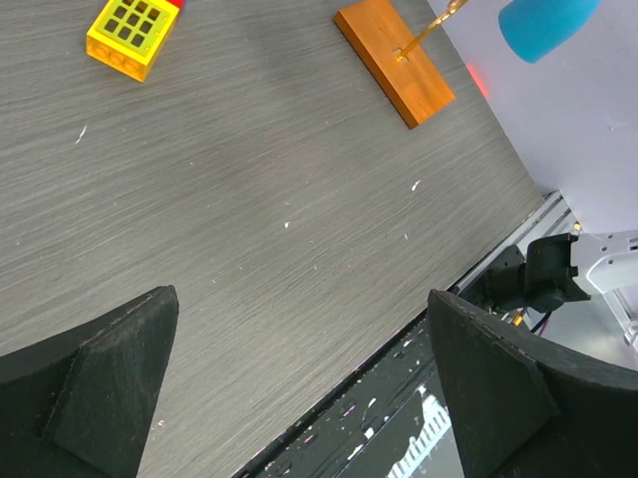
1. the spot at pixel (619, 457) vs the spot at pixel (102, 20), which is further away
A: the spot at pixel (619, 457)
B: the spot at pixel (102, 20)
B
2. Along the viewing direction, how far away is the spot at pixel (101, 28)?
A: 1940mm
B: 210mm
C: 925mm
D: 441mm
D
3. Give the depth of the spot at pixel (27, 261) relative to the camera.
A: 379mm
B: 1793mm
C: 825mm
A
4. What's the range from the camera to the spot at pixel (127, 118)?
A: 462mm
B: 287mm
A
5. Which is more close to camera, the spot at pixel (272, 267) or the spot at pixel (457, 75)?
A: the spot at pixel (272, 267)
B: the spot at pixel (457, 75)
A
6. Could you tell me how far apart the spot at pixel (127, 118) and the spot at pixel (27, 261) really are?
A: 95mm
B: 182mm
B
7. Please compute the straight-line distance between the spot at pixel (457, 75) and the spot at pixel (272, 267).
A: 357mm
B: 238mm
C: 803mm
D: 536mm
D
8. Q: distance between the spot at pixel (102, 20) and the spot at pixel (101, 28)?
10mm
